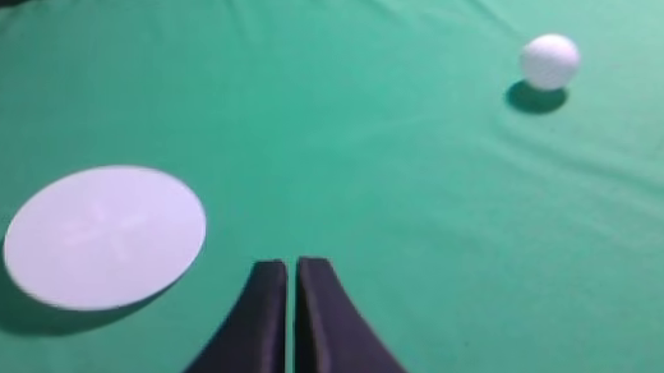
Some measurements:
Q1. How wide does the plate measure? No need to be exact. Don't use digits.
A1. twelve centimetres

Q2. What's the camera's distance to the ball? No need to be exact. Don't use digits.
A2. forty-five centimetres

